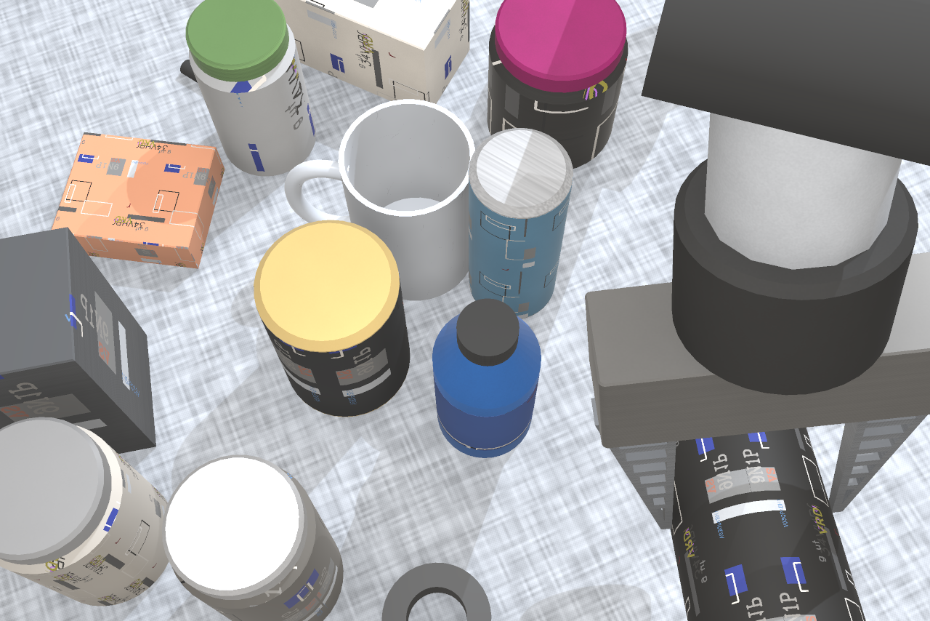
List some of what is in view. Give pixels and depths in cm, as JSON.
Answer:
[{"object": "jar", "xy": [252, 83], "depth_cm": 58.8}]

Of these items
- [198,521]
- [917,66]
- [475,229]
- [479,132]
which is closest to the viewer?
[917,66]

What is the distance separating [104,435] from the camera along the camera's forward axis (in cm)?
57.0

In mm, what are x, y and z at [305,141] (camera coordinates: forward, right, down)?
(663, -101, -107)

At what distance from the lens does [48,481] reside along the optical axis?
470 mm

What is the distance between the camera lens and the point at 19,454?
475 millimetres

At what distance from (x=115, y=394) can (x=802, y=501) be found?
33.9 centimetres

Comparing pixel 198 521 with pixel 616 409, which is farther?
pixel 198 521

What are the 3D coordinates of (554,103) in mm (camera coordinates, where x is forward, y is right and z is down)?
(604, 52, -120)

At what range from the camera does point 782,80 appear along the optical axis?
9.36 inches

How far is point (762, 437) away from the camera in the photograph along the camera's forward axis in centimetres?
43.2

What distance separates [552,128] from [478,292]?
10.9 cm

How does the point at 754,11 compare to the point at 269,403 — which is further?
the point at 269,403

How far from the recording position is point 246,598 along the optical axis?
0.447 m

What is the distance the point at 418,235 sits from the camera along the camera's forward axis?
0.565m

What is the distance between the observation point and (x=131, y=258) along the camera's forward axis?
2.129 feet

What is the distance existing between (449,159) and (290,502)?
0.243 m

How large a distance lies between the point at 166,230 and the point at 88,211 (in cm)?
5.1
